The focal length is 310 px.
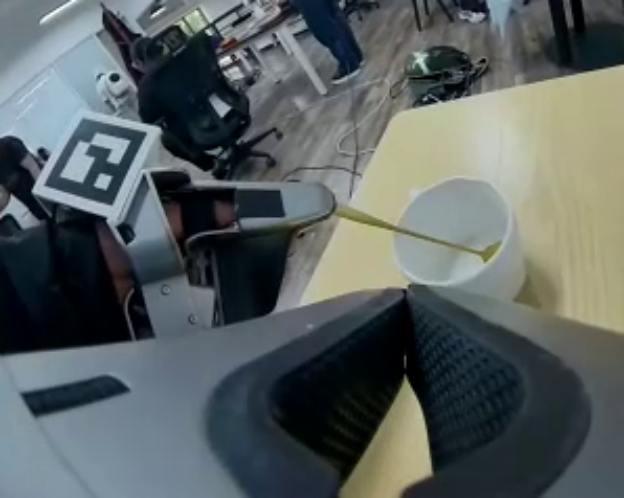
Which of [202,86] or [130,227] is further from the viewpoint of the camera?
[202,86]

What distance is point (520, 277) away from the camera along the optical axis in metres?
0.223

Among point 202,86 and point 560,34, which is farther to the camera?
point 202,86

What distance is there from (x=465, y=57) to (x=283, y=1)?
1.581 m

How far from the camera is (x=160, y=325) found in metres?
0.195

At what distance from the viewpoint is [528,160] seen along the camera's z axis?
0.299m

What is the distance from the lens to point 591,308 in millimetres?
201

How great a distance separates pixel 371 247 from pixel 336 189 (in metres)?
1.358

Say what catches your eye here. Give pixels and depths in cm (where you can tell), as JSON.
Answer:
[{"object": "spoon", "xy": [398, 222]}, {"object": "cup", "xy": [457, 227], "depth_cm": 27.6}]

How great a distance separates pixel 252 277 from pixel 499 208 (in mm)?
198

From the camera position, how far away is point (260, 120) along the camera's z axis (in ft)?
9.916

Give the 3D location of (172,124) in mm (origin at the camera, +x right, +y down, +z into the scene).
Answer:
(-1011, -794, 2125)

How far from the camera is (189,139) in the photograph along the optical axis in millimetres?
2192

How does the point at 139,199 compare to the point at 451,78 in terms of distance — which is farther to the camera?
the point at 451,78

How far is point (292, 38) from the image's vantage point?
2.191 metres

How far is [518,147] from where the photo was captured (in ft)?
1.037

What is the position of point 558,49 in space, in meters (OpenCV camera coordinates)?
(1.243, -0.958, 1.054)

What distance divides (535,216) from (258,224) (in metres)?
0.259
